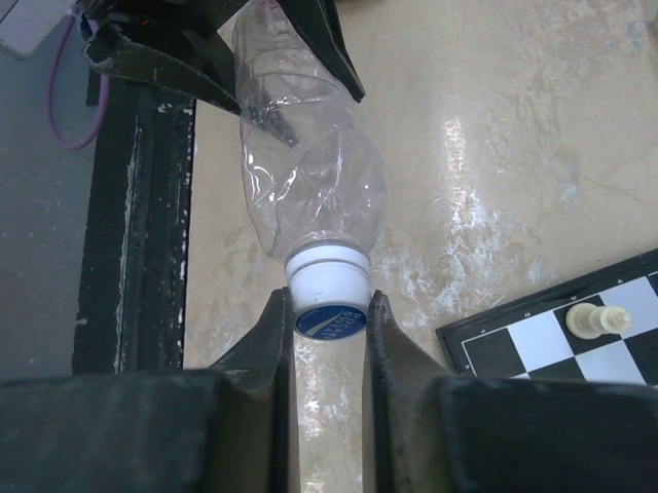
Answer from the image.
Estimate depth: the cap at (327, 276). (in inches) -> roughly 5.3 in
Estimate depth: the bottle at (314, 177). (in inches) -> roughly 6.1 in
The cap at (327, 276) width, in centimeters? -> roughly 2.7 cm
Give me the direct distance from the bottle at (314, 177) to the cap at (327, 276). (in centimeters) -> roughly 4.2 cm
